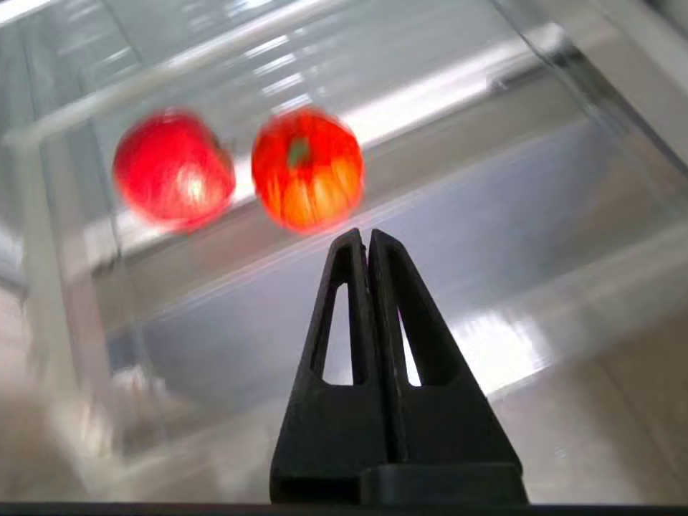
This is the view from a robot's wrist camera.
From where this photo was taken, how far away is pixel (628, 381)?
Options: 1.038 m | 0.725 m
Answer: 1.038 m
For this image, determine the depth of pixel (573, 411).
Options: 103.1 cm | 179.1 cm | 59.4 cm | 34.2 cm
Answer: 103.1 cm
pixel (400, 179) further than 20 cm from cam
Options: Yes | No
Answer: Yes
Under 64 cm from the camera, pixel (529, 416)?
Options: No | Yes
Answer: No
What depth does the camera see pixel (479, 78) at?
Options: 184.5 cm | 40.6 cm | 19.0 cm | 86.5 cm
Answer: 40.6 cm
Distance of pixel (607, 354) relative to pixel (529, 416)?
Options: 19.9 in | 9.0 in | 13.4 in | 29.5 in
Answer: 9.0 in
